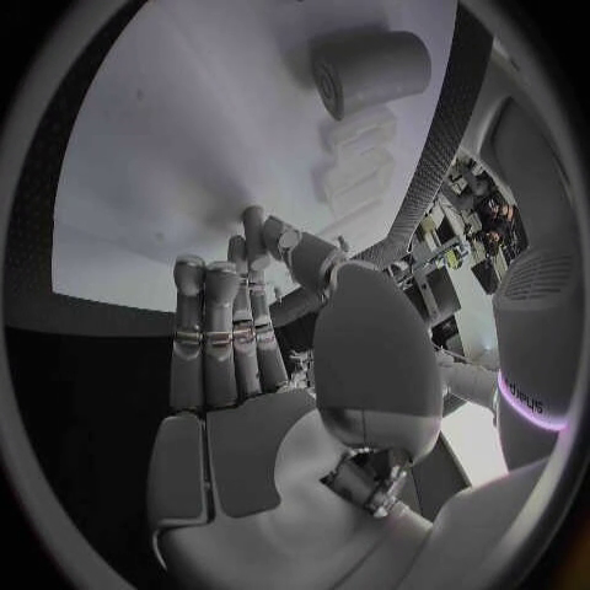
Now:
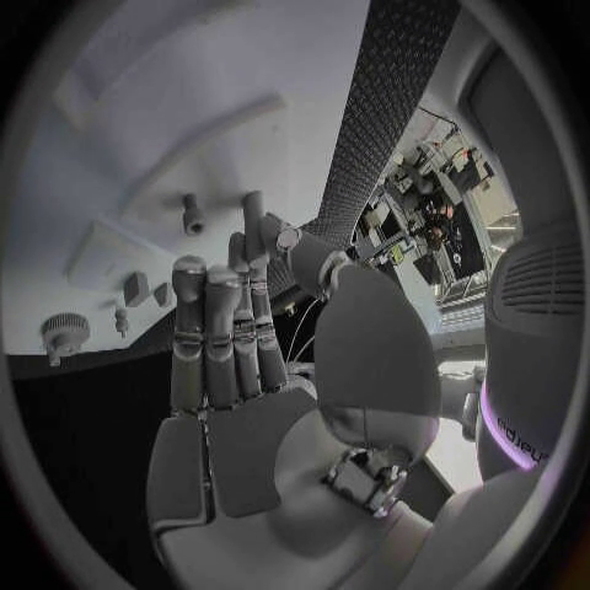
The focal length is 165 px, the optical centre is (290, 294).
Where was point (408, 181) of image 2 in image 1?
[463, 181]
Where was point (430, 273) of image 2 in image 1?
[488, 280]
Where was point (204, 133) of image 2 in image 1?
[353, 213]
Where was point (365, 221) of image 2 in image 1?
[421, 226]
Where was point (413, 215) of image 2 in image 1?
[470, 218]
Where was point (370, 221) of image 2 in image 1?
[426, 226]
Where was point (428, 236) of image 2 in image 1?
[486, 240]
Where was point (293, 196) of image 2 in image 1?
[376, 229]
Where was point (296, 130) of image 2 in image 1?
[384, 205]
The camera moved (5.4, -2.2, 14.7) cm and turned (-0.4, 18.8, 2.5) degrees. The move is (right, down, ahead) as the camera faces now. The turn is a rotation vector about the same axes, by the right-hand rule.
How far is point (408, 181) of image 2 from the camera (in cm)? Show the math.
Match in image 1: (463, 181)
Lens distortion: too large to triangulate
Depth by eye ≈ 193.9 cm
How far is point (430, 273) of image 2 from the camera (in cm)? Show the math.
Match in image 1: (488, 280)
Lens distortion: too large to triangulate
Depth by eye ≈ 216.2 cm
